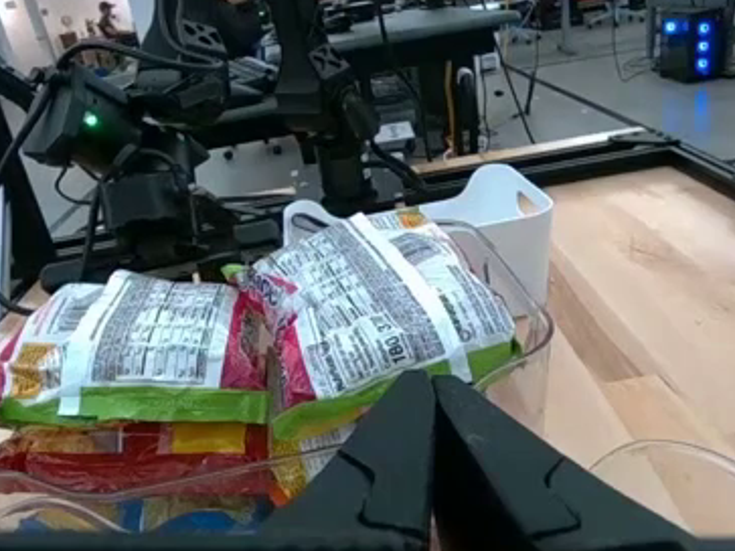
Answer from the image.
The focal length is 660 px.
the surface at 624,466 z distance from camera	340 millimeters
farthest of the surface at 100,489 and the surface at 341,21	the surface at 341,21
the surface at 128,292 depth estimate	309 millimeters
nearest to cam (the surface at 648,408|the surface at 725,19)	the surface at 648,408
